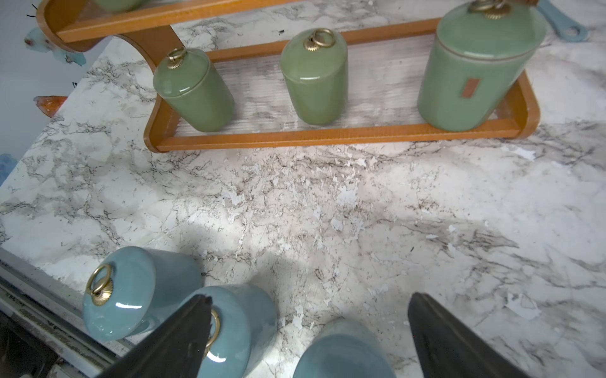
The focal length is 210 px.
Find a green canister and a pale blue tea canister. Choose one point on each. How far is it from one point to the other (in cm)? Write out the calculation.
Green canister: pixel (491, 33), depth ≈ 17.0 cm
Pale blue tea canister: pixel (142, 281), depth ≈ 18.8 cm
Gap across the image ≈ 35.3 cm
Depth gap = 18.8 − 17.0 = 1.8 cm
Straight-line distance = √(gap across the image² + depth gap²) = √(35.3² + 1.8²) = 35.3 cm
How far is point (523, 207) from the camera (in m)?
0.223
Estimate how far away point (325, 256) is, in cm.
24.2
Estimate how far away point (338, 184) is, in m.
0.269
